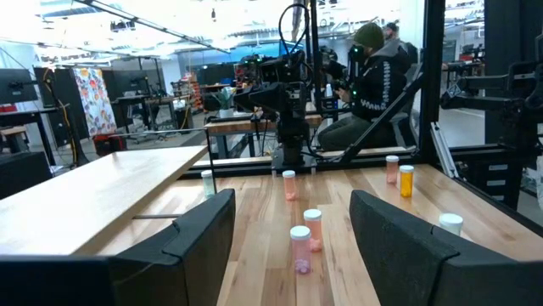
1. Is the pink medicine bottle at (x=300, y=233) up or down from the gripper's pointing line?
You'd move down.
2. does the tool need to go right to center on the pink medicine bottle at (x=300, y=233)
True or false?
true
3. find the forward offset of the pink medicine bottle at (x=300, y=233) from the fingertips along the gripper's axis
About 0.207 m, forward only.
